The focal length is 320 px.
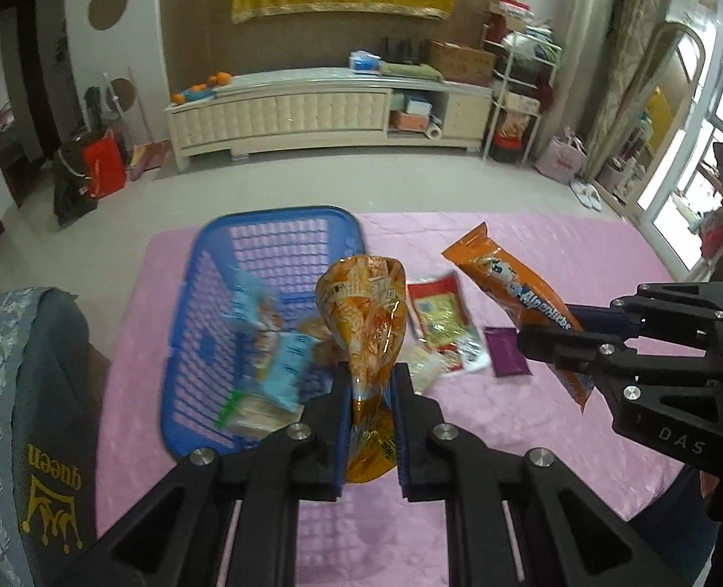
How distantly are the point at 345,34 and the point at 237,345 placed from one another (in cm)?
169.9

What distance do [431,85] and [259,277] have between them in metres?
1.415

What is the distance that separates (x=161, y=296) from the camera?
1.287ft

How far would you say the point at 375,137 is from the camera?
147.2cm

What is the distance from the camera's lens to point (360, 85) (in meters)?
1.238

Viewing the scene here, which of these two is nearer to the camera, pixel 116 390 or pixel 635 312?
pixel 635 312

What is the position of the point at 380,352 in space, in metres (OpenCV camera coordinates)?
(0.007, 0.020, 0.107)

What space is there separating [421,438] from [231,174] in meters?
1.550

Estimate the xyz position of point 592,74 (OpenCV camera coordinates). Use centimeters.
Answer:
(133.2, -127.3, 111.4)

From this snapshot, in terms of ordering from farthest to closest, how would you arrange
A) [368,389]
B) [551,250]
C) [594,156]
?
[594,156], [551,250], [368,389]

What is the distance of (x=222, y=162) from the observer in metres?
1.425

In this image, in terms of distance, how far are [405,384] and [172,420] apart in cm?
18.3

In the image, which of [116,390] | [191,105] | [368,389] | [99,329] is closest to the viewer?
[368,389]

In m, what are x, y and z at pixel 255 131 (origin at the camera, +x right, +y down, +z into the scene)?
(-0.519, -0.784, 1.332)

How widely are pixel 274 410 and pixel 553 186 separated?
73.99 inches

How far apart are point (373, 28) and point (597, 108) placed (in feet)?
4.762

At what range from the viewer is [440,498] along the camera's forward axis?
6.4 cm

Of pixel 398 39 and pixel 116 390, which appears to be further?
pixel 398 39

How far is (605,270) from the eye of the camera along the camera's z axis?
48.8 centimetres

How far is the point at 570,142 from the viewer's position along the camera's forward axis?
1.400 meters

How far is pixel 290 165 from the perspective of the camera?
55.19 inches

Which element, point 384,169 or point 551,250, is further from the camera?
point 384,169

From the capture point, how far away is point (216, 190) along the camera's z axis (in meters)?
1.270
